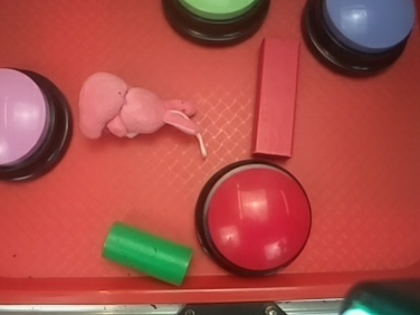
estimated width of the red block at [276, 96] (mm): 28
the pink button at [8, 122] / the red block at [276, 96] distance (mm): 195
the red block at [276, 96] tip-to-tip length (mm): 93
